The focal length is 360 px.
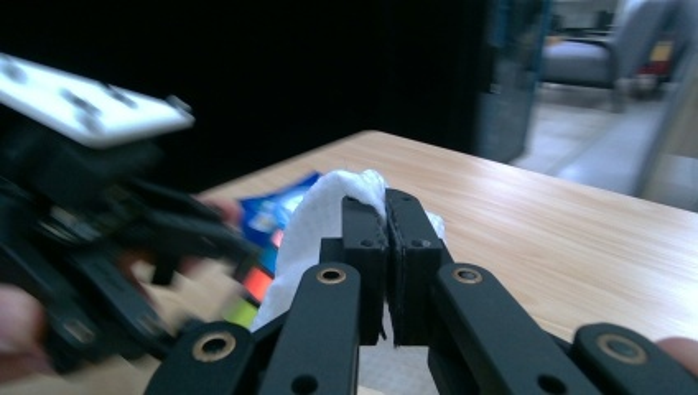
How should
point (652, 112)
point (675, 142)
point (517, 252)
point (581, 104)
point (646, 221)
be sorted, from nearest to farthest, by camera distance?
point (517, 252) → point (646, 221) → point (675, 142) → point (652, 112) → point (581, 104)

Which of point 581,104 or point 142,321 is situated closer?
point 142,321

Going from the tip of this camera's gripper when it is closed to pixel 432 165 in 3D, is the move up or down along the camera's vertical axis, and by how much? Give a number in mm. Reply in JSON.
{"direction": "up", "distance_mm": 55}

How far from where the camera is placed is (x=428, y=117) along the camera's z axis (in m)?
1.46

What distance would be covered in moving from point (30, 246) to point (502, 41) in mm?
1629

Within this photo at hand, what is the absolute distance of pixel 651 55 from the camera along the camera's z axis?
280.3 cm

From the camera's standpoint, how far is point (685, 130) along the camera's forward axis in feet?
3.98

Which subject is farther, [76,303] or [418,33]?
[418,33]

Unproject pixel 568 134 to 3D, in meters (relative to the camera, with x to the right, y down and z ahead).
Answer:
(1.450, -0.415, 2.333)

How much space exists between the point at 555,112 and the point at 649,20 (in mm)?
856

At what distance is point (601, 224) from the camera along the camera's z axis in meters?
0.39

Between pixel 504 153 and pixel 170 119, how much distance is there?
189.9 cm

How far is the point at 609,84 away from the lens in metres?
2.64

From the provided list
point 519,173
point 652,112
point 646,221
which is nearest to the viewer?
point 646,221

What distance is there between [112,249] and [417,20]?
1.36m

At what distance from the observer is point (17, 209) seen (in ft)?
0.46

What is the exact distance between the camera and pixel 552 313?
28.7 centimetres

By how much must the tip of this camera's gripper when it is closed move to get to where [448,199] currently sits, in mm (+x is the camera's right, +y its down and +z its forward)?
(119, -3, 342)

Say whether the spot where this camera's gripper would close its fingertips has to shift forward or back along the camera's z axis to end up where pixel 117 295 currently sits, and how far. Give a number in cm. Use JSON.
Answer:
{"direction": "forward", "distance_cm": 2.7}

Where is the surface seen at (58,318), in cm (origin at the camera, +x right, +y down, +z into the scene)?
(-10.5, 4.4, 12.9)

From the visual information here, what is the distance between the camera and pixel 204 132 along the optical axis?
1.08m

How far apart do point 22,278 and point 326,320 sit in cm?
14.0

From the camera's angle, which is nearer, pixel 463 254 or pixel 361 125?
pixel 463 254

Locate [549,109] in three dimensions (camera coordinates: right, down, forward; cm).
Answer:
(159.7, -69.8, 282.4)

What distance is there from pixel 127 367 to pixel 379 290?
0.917 ft

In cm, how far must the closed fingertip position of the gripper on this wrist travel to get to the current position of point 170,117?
11.3

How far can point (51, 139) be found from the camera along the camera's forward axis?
0.435 feet
